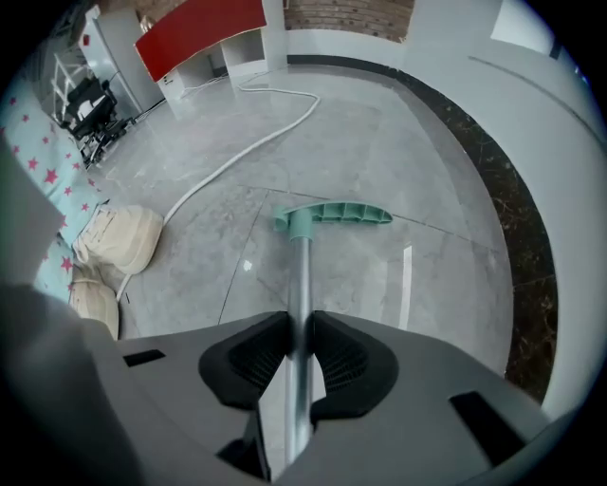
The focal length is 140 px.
Input: I need to know which of point (x=273, y=118) and the pole at (x=301, y=276) is farther from the camera.
Output: Point (x=273, y=118).
Input: Is the teal grip at (x=332, y=217) less than 30 cm from the camera? (yes/no)
Output: Yes.
Input: Checking: how far is point (x=204, y=319) from my camera right now? [cm]
Output: 11.6 cm.
Input: I'd like to know which is nearer the camera: point (x=211, y=286) or point (x=219, y=119).
Output: Point (x=211, y=286).
Input: does point (x=407, y=258) exceed 9.1 cm in distance from the camera
(yes/no)
Output: Yes.
